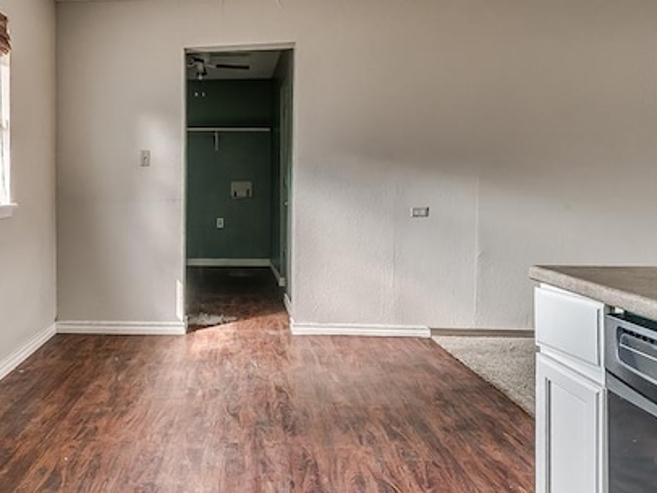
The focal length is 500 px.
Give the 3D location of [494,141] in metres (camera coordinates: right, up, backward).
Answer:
(1.19, 0.78, -3.72)

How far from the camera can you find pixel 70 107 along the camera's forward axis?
3405 millimetres

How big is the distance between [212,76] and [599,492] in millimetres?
6060

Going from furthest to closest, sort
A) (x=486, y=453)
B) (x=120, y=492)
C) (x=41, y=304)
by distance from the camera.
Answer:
(x=41, y=304), (x=486, y=453), (x=120, y=492)

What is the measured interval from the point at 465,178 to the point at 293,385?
1957mm

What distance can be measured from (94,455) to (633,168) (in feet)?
12.6

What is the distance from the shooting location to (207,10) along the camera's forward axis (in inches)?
135

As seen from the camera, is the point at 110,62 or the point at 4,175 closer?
the point at 4,175

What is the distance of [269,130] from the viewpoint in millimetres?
6524

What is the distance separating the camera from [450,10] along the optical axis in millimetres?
3591

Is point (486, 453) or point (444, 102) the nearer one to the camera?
point (486, 453)

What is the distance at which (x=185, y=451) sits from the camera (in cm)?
207

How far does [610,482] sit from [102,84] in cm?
359

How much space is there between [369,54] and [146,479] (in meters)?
3.01

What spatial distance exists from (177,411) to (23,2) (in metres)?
2.63

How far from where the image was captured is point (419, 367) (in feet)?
10.5

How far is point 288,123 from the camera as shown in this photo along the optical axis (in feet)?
14.7

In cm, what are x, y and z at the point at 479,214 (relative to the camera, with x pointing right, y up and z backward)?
(108, 25, -377)

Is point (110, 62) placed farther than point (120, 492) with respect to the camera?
Yes

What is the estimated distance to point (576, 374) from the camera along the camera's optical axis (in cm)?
123

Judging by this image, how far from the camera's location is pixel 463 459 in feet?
7.09

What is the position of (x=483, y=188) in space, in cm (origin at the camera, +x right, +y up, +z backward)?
(110, 44, -375)

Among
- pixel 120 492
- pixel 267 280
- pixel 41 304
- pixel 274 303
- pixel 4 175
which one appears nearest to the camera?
pixel 120 492
